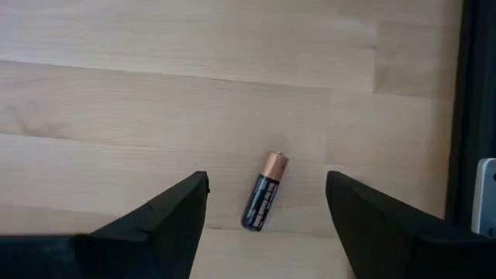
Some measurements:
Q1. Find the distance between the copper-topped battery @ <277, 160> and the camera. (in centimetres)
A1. 16.0 centimetres.

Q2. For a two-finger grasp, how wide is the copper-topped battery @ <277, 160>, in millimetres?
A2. 12 millimetres.

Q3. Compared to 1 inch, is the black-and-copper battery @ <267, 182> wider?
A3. Nope.

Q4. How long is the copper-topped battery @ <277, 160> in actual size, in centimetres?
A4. 1.8 centimetres.

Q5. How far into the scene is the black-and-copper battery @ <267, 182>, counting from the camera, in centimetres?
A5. 15.6 centimetres.

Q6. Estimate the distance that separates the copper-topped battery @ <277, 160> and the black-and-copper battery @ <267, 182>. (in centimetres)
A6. 1.6 centimetres.

